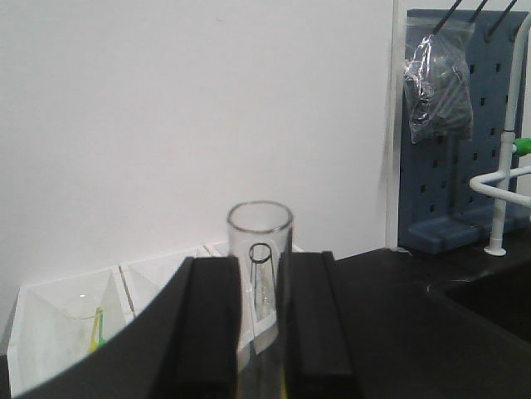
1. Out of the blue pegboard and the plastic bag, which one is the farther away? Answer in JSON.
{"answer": "blue pegboard"}
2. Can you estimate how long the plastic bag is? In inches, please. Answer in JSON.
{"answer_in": 9.0}
